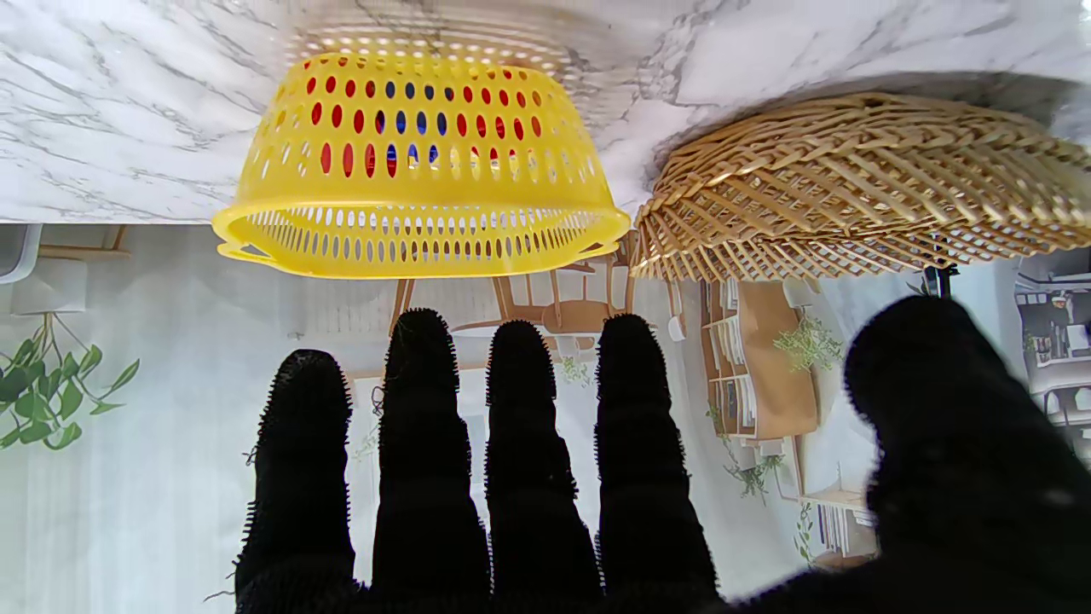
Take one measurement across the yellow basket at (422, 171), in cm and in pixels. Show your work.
Physical size ≈ 12.7 cm
Edge pixels: (245, 166), (599, 166)
Apparent size = 599 - 245 = 354 px
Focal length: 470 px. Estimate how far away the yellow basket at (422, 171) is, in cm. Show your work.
Depth = focal length * physical size / apparent size = 470 * 12.7 / 354 = 16.9 cm
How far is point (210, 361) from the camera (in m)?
0.581
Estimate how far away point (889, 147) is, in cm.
21.6
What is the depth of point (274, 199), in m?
0.143
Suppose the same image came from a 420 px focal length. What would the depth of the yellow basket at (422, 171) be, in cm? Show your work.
Depth = focal length * physical size / apparent size = 420 * 12.7 / 354 = 15.1 cm
